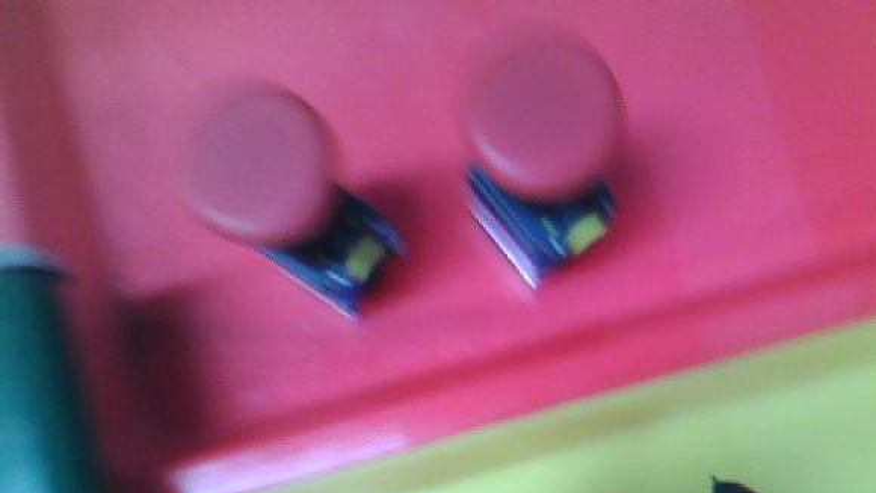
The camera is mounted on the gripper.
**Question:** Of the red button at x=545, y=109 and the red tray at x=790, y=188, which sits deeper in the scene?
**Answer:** The red tray is farther.

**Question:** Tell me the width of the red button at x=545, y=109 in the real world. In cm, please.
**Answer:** I'd say 3.8cm.

